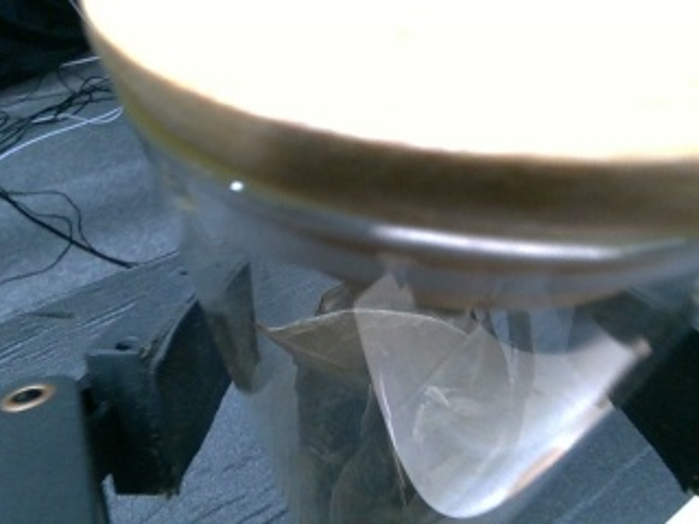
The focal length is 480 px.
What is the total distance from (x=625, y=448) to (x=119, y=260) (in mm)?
1412

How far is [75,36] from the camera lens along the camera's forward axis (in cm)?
185.8

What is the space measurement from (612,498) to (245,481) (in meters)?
0.123

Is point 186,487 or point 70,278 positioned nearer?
point 186,487

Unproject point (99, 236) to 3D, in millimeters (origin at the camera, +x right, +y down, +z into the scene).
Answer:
(-735, -74, 1428)

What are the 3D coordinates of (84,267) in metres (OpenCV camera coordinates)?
(-0.738, 0.015, 1.351)

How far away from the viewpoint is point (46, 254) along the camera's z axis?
1389 mm

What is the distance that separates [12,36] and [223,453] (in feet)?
7.126

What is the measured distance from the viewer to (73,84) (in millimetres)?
1988

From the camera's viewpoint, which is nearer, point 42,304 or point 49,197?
point 42,304

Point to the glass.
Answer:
(422, 435)

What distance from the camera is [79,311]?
209 millimetres

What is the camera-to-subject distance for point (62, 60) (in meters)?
1.893

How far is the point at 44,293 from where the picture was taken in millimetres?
1297

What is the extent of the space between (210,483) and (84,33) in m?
2.183

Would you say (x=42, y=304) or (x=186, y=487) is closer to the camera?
(x=186, y=487)

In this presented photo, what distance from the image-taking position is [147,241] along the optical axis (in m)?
1.408

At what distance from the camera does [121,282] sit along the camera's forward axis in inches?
8.64
